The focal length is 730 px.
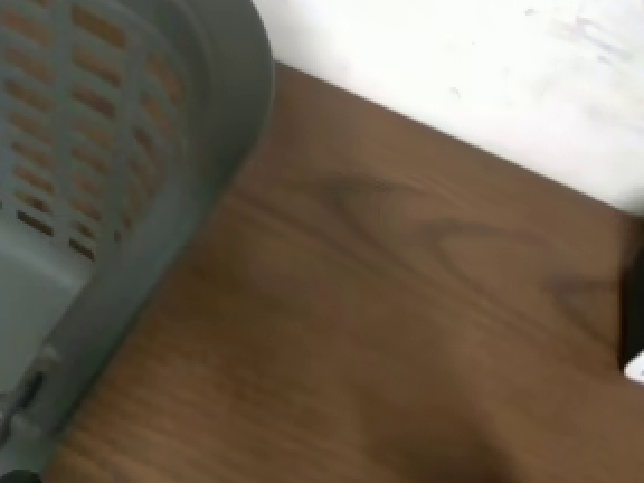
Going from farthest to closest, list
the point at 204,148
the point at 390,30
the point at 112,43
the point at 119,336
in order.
the point at 390,30
the point at 112,43
the point at 204,148
the point at 119,336

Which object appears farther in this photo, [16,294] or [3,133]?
[16,294]

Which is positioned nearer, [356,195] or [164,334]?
[164,334]

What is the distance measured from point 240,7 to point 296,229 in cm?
28.0

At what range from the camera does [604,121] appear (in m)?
0.561

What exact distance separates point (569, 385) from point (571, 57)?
0.242m

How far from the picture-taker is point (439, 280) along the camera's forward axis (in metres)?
0.555

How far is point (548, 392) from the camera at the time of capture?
53.6 centimetres

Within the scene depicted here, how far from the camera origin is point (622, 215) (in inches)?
24.84

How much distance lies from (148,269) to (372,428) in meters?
0.296

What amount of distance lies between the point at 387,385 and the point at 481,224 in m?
0.163

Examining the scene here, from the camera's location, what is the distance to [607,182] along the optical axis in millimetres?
615

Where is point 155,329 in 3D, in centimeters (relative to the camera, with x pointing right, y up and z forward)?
(-11.0, -5.9, 48.3)

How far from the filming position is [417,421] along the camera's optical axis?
500 mm

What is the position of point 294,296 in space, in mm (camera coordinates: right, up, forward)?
(-20, -39, 519)

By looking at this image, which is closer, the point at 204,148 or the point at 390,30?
the point at 204,148

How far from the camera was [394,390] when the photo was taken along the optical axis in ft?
1.661

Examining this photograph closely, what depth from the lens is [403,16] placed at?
0.536 metres

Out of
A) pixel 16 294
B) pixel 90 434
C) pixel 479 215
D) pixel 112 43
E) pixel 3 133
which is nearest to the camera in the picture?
pixel 112 43

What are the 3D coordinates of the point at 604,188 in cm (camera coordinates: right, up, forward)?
(24.5, 4.5, 62.4)

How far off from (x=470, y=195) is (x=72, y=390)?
1.446 ft

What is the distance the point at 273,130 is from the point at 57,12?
11.08 inches

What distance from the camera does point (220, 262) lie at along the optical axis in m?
0.516
